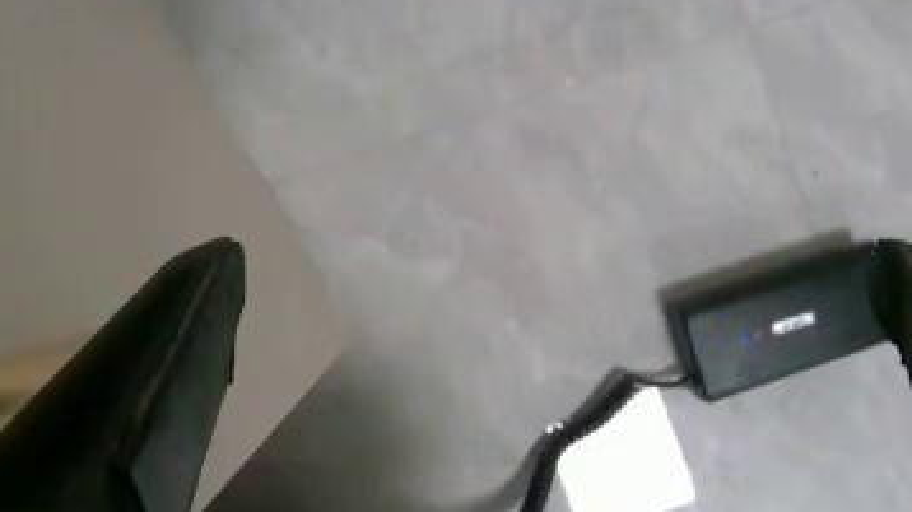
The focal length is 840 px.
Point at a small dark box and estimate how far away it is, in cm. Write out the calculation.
Position in the image: (768, 322)
Edges: (765, 267), (796, 370)
Size in the image = sqrt((796 - 765)^2 + (370 - 267)^2) = 108 px
Physical size ≈ 9.9 cm
Distance = focal length * physical size / size in the image = 840 * 9.9 / 108 = 77.0 cm
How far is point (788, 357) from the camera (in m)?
0.775
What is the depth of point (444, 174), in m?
0.757
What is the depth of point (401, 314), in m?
0.767
